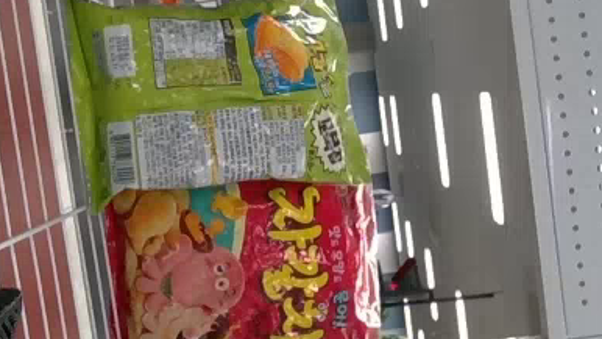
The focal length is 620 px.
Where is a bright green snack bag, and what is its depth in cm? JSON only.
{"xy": [197, 97], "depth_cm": 45.4}
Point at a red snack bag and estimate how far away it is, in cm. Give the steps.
Pixel: (259, 266)
Edge pixels: (117, 283), (374, 268)
Span in the image = sqrt((374 - 117)^2 + (283 - 268)^2) = 257 px
Physical span ≈ 21.1 cm
Distance = focal length * physical span / span in the image = 620 * 21.1 / 257 = 50.9 cm
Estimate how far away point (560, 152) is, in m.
0.52
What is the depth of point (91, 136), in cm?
44.6
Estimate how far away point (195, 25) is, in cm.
46.7
